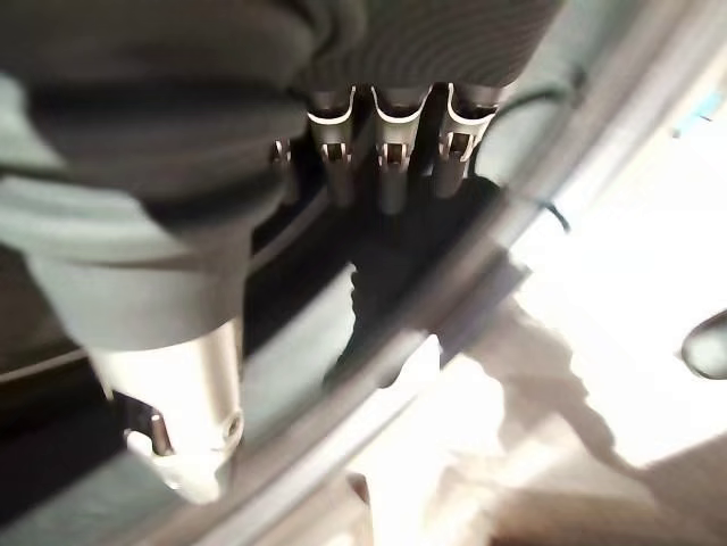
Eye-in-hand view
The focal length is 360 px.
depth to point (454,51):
70 mm
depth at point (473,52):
71 mm
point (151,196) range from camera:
53 mm
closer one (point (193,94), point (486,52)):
point (193,94)
